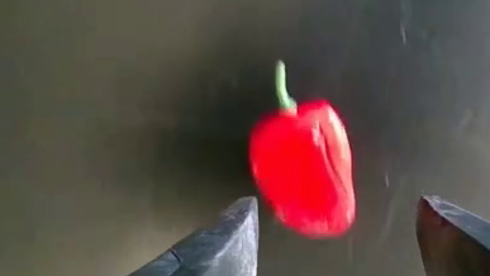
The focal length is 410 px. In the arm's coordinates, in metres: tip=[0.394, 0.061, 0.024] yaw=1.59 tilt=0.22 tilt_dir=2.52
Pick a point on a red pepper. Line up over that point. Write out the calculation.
Red pepper: at (304, 166)
Going straight down, the gripper lands at: (339, 204)
Error right in the picture ~ -0.010 m
Error up in the picture ~ 0.012 m
Picture right, in the arm's axes = (cos(yaw), sin(yaw)) = (cos(1.59), sin(1.59)) = (-0.019, 1.000)
Picture up, in the arm's axes = (-sin(yaw), cos(yaw)) = (-1.000, -0.019)
Move = error right * picture right + error up * picture up = -0.010 * (-0.019, 1.000) + 0.012 * (-1.000, -0.019) = (-0.012, -0.010) m
New position = tip + move = (0.394, 0.061) + (-0.012, -0.010) = (0.382, 0.051) m
Length of the move = sqrt((-0.012)**2 + (-0.010)**2) = 0.016 m
Already lined up (within 0.02 m)? 0.016 < 0.02, so yes
